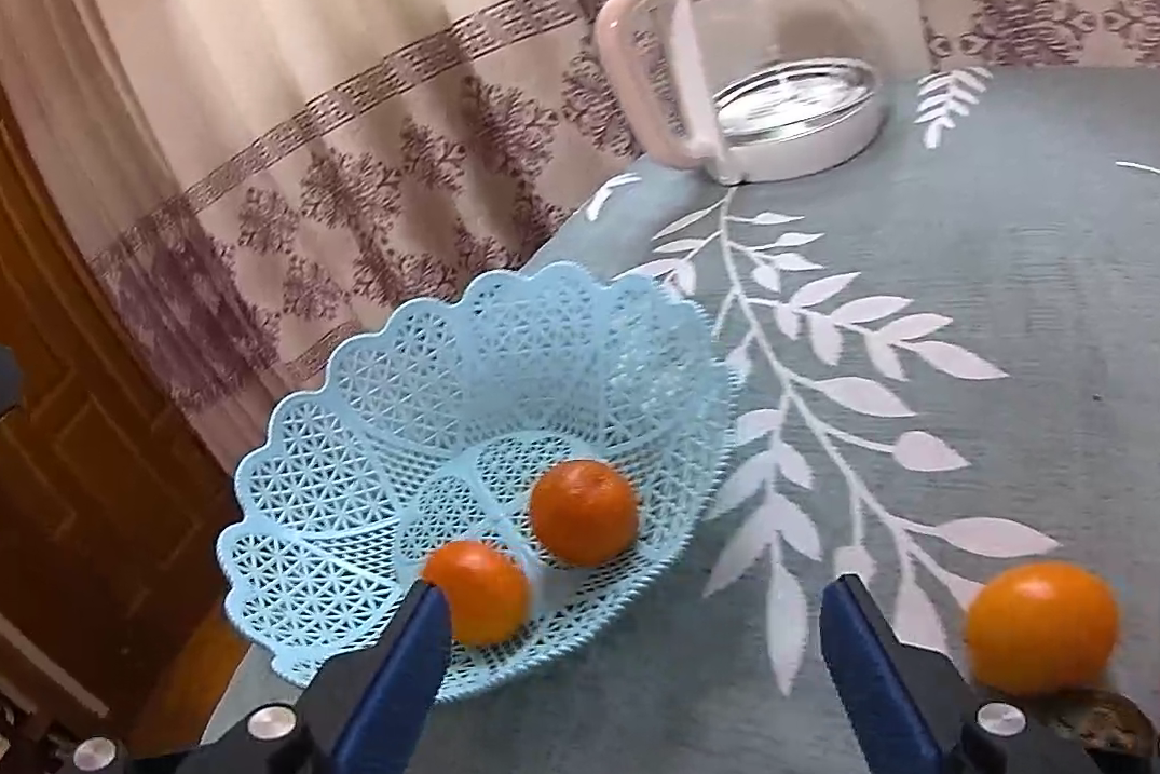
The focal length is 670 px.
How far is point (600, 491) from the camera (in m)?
0.233
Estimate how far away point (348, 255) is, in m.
0.985
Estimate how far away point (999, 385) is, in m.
0.235
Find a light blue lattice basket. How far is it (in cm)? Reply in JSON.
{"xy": [428, 431], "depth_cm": 31.6}
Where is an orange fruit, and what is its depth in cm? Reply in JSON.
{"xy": [578, 504], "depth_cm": 23.0}
